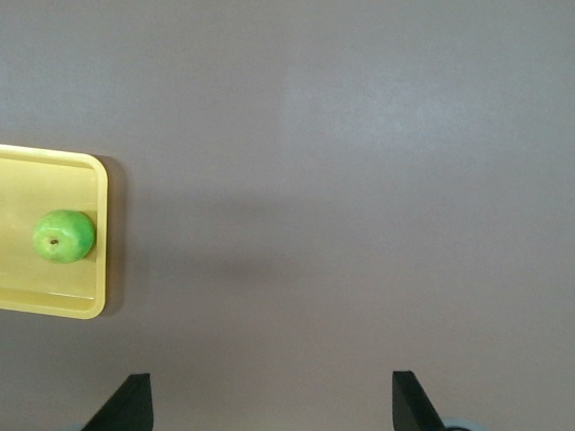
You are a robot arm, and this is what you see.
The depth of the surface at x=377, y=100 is 59.7 centimeters.
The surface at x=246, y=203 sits 63.8 centimeters from the camera.
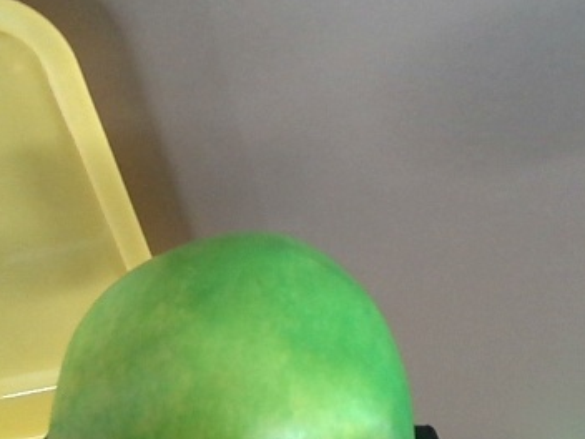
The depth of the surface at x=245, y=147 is 33.1 centimeters.
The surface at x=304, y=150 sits 33.4 centimeters from the camera.
